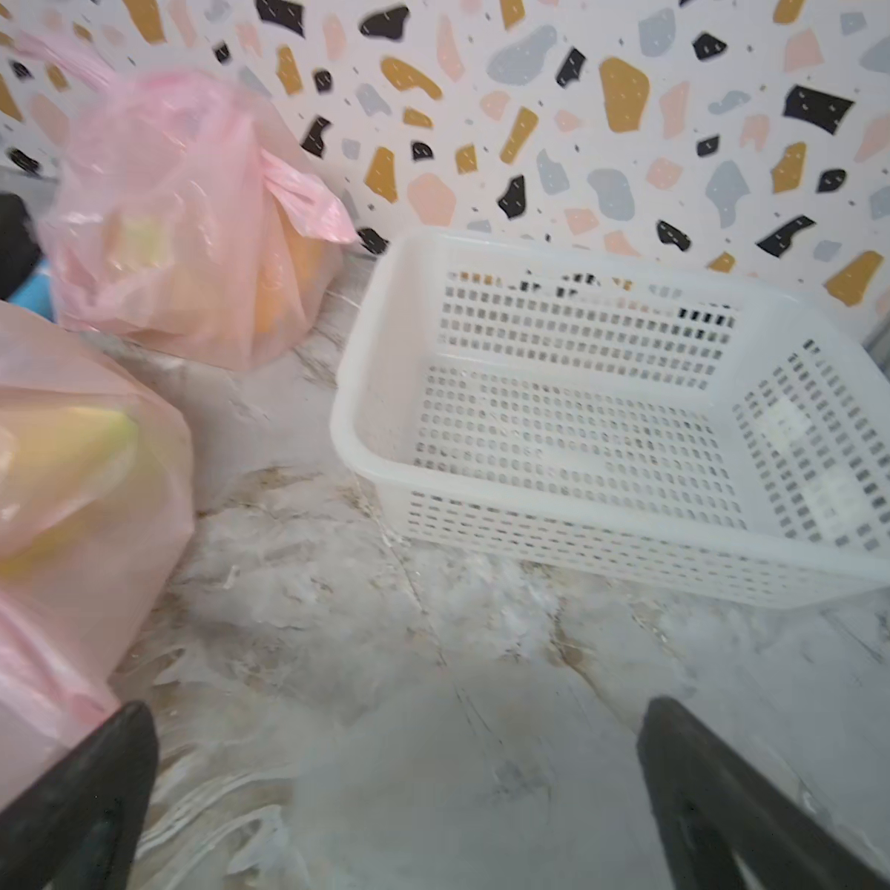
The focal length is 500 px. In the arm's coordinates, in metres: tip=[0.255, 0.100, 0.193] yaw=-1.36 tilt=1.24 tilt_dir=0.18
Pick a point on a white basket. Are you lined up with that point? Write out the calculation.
White basket: pixel (612, 415)
Going straight down, the gripper lands at: (363, 864)
Error right in the picture ~ 0.199 m
Error up in the picture ~ 0.291 m
Picture right, in the arm's axes = (cos(yaw), sin(yaw)) = (cos(-1.36), sin(-1.36)) = (0.209, -0.978)
Picture up, in the arm's axes = (-sin(yaw), cos(yaw)) = (0.978, 0.209)
Move = error right * picture right + error up * picture up = 0.199 * (0.209, -0.978) + 0.291 * (0.978, 0.209) = (0.326, -0.134) m
Target = tip + move = (0.255, 0.100) + (0.326, -0.134) = (0.581, -0.034) m
Distance to move = sqrt(0.326**2 + (-0.134)**2) = 0.352 m
Lined up (within 0.02 m)? 0.352 >= 0.02, so no
